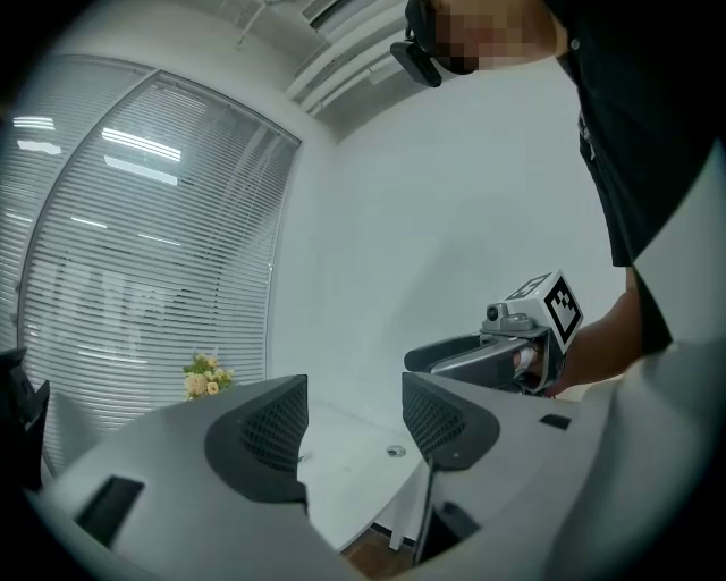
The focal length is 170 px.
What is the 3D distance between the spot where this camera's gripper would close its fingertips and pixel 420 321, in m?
0.553

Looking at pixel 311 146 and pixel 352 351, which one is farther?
pixel 311 146

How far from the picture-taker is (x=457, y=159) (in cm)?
58.9

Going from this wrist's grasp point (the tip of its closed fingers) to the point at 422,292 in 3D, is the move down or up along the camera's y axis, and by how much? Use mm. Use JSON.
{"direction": "up", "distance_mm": 49}

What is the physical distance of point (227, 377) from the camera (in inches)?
18.65

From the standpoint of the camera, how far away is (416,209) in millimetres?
688

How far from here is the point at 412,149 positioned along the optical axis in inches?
29.13

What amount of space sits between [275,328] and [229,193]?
0.677 meters

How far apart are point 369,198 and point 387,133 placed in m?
0.528

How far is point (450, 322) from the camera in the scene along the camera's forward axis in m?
0.551

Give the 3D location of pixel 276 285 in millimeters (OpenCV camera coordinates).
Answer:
(-412, -27, 767)

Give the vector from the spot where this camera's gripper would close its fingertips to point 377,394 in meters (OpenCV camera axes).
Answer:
(0.055, 0.391, 0.559)

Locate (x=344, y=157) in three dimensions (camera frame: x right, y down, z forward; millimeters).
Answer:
(-136, -1006, 1089)

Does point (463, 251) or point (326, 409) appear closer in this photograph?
point (463, 251)

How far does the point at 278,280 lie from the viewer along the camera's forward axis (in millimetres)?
778

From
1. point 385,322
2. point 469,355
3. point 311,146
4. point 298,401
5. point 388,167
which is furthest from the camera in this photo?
point 311,146

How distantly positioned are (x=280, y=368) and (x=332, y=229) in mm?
818

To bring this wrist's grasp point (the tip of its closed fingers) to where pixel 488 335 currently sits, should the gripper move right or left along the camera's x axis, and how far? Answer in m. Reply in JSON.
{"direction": "right", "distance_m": 0.142}

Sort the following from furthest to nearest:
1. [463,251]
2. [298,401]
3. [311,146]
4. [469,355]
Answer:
[311,146]
[463,251]
[469,355]
[298,401]

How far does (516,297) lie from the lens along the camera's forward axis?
16.4cm

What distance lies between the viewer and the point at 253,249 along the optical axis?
0.705 m

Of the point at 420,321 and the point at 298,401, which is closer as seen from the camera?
the point at 298,401

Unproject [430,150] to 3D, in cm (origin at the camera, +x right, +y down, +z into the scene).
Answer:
(33.7, -69.9, 67.5)

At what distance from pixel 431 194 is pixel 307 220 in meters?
0.678

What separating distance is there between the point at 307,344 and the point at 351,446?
52.4 centimetres

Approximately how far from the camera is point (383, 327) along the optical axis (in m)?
0.705

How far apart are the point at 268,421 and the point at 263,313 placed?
76.8 cm
